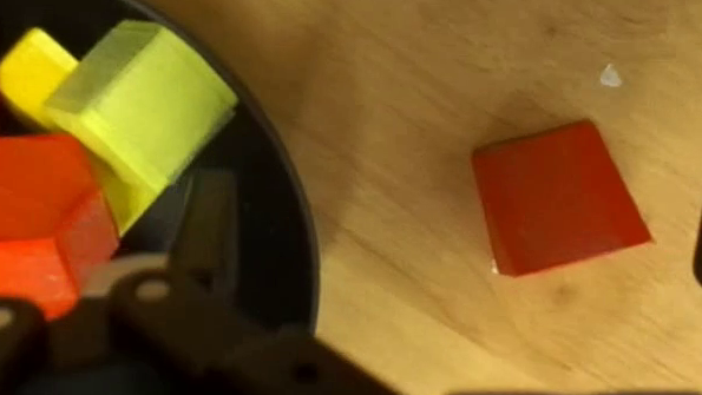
Tapping the bright yellow block at pixel (37, 66) on its right side as the camera sees it: will that move the bright yellow block at pixel (37, 66) away from the red block at pixel (556, 199)? yes
With x increasing toward the image's left edge, which of the bright yellow block at pixel (37, 66) or the red block at pixel (556, 199) has the larger x? the bright yellow block
If your eyes travel up the frame, which of the red block at pixel (556, 199) or the bright yellow block at pixel (37, 66) is the final one they meet? the bright yellow block
